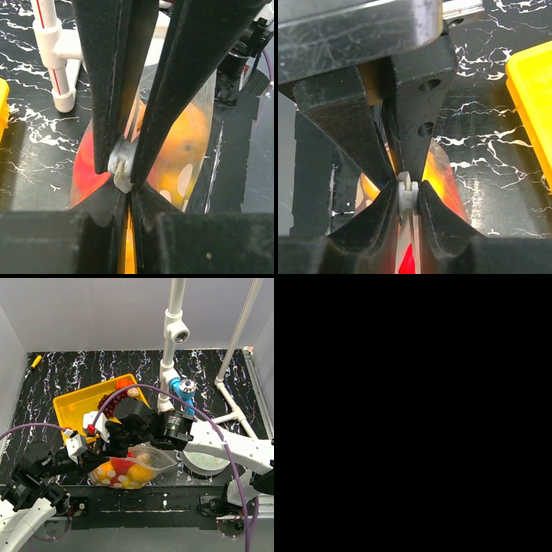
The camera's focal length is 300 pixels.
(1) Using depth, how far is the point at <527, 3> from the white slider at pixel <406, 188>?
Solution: about 43.4 cm
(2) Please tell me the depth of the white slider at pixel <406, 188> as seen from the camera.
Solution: about 14.3 cm
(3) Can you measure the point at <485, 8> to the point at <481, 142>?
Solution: about 20.9 cm
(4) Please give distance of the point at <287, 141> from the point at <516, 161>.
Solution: about 33.1 cm
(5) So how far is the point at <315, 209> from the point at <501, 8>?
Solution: about 41.1 cm
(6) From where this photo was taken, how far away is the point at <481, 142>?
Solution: about 42.7 cm
